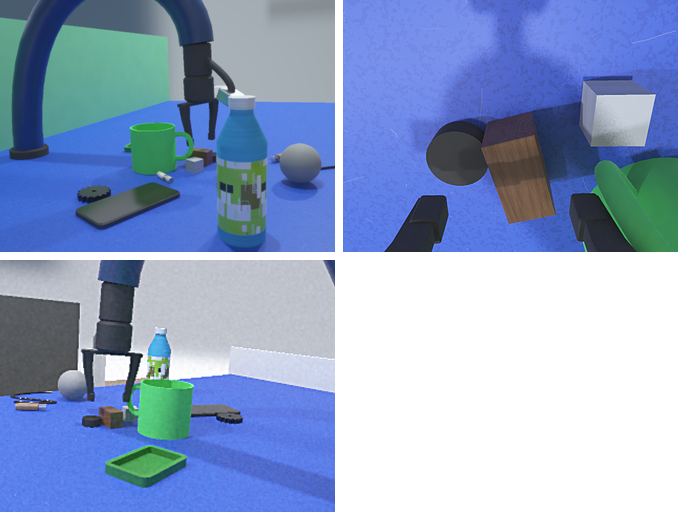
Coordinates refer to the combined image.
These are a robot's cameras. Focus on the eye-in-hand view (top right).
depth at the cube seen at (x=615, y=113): 4.4 inches
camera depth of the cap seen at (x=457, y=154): 5.3 inches
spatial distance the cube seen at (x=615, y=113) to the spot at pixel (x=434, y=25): 3.6 inches
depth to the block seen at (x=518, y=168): 4.7 inches
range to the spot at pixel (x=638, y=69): 5.1 inches
